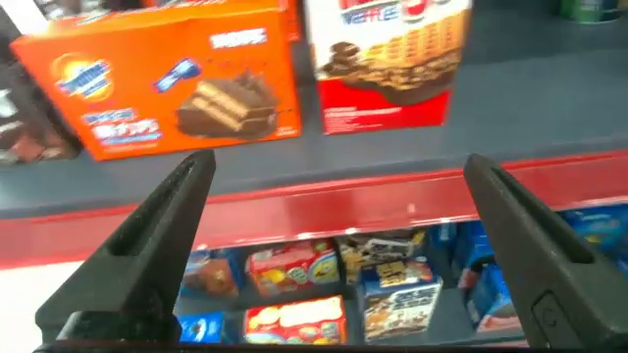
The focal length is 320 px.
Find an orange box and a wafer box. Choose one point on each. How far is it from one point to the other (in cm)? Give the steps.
Orange box: pixel (177, 83), depth ≈ 23.0 cm
Wafer box: pixel (387, 59), depth ≈ 22.1 cm
Offset across the image ≈ 15.0 cm
Depth offset = 23.0 - 22.1 = 0.9 cm
Straight-line distance = √(offset across the image² + depth offset²) = √(15.0² + 0.9²) = 15.0 cm
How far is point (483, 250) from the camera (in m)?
0.503
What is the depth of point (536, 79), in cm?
29.8
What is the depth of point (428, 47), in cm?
21.6
